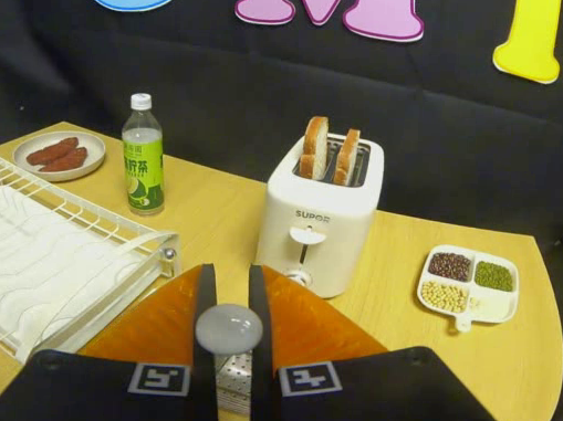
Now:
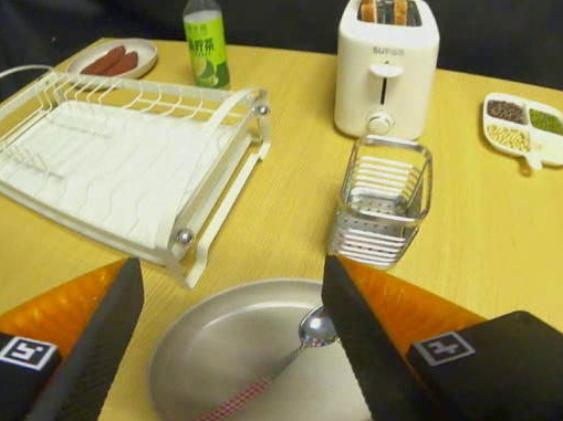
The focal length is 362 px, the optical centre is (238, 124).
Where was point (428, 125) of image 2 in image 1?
[354, 282]
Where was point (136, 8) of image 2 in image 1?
[101, 97]
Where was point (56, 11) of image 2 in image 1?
[29, 80]
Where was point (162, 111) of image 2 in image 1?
[82, 224]
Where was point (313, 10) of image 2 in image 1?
[269, 136]
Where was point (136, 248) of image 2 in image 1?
[11, 350]
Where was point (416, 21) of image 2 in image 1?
[358, 179]
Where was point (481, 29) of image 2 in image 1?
[444, 171]
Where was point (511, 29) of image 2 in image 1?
[481, 166]
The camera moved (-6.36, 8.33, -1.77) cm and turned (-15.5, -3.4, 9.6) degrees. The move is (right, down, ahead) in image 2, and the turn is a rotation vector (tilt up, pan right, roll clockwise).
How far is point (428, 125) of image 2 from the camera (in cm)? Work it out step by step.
Match in image 1: (354, 282)
Lens distortion: too large to triangulate
Depth by eye ≈ 47.0 cm
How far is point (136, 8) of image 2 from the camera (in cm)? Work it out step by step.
Match in image 1: (101, 97)
Lens distortion: too large to triangulate
Depth by eye ≈ 82.2 cm
